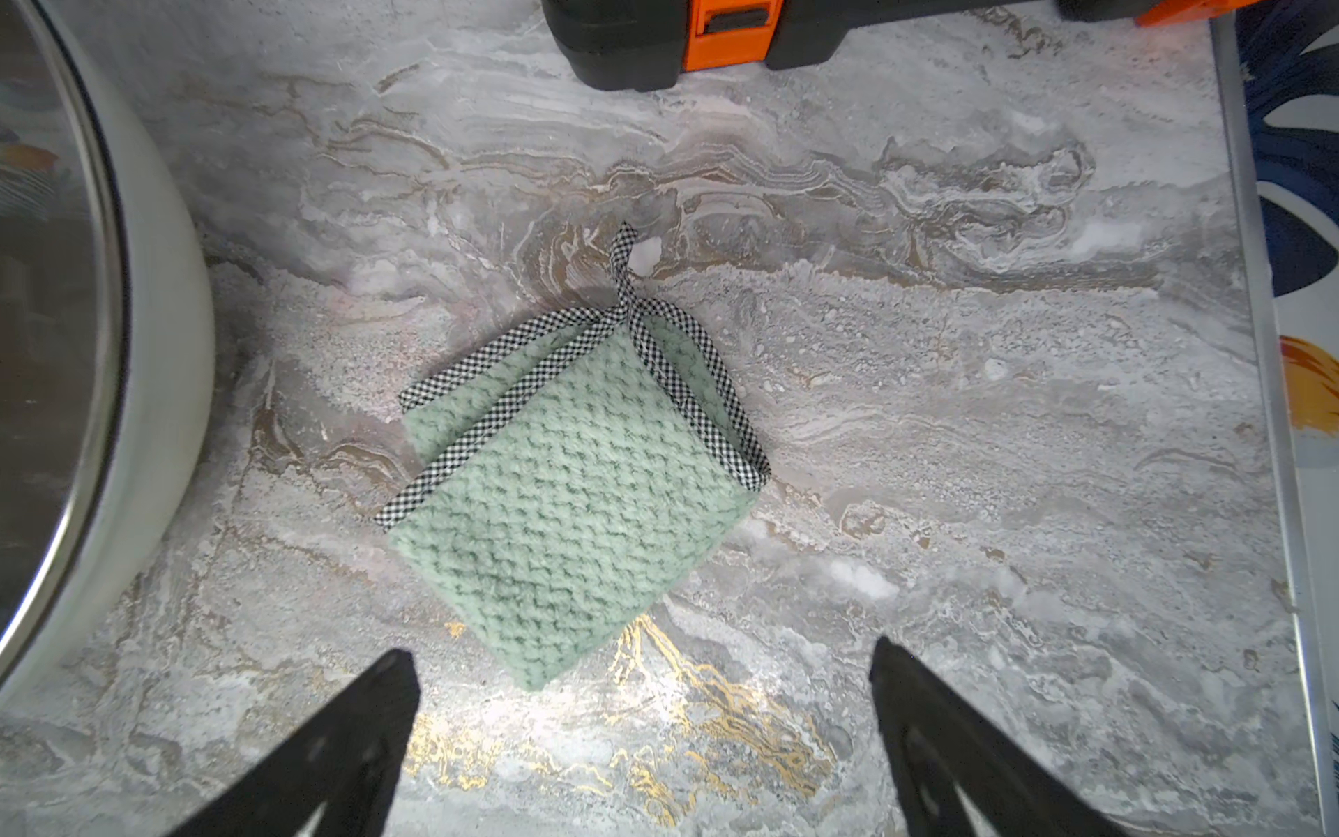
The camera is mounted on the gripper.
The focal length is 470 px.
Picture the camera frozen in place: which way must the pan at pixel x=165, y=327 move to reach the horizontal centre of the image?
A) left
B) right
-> B
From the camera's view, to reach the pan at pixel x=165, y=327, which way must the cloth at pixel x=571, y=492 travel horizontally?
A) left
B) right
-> A
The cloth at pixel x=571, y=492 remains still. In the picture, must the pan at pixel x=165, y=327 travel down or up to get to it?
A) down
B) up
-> A
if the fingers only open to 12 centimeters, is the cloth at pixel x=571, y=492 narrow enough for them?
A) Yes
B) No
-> B
